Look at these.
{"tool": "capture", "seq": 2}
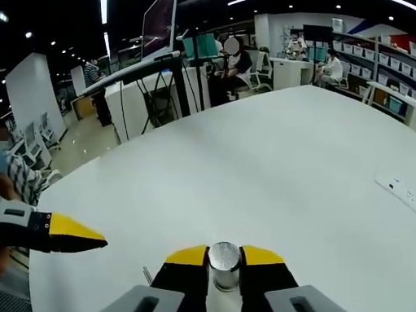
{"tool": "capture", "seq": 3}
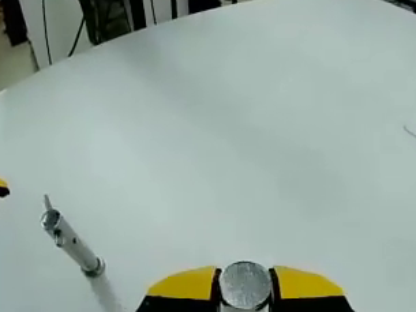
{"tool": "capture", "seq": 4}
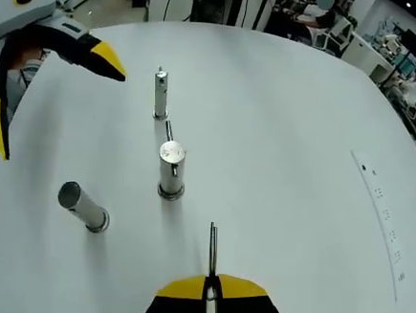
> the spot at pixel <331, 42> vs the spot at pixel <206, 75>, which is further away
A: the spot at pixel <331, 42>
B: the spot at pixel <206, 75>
A
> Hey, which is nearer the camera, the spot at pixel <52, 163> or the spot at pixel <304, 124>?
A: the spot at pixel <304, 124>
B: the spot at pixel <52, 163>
B
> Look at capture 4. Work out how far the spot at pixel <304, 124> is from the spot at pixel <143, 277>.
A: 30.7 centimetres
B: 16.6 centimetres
A
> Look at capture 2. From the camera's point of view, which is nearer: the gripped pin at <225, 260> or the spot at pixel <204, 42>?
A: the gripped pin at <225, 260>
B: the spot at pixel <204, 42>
A
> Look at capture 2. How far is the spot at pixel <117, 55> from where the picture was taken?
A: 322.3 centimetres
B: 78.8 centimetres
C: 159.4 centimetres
A
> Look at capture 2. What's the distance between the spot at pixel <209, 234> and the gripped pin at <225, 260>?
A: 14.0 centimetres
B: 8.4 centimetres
B
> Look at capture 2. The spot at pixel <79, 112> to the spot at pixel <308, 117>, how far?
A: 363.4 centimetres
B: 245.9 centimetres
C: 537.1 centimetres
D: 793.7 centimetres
C
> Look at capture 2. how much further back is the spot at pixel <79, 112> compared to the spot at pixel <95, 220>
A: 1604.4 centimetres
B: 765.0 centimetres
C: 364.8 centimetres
C
